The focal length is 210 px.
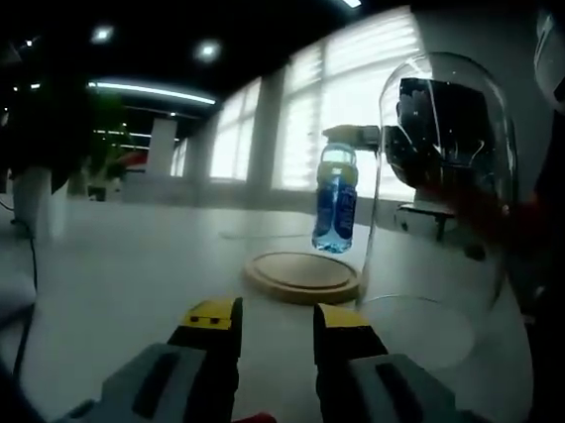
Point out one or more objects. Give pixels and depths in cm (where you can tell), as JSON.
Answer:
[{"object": "white table", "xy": [133, 267], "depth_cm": 26.3}, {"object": "blue-labelled Mizone bottle", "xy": [336, 200], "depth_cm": 29.7}, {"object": "clear glass dome cover", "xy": [447, 189]}]

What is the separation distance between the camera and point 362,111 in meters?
1.498

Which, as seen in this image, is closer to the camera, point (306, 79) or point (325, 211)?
point (325, 211)

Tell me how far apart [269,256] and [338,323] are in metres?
0.259

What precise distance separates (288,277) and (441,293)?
0.247 metres

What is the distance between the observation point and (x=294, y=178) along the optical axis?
2.162 metres

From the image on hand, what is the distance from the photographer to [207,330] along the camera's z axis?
78 millimetres

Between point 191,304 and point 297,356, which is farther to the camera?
point 191,304

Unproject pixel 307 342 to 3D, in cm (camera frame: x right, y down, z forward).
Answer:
(2.2, 11.6, 16.0)

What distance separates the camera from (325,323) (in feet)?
0.308

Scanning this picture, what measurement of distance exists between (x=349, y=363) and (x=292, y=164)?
86.36 inches

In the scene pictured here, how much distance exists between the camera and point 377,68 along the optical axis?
1332 millimetres

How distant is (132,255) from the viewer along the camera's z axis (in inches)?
12.46

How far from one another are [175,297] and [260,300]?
102 mm

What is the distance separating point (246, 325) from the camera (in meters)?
0.180

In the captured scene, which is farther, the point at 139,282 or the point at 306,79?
the point at 306,79

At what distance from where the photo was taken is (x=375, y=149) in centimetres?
30.8

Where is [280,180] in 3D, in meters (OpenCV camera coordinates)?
(-0.029, -0.347, 2.359)
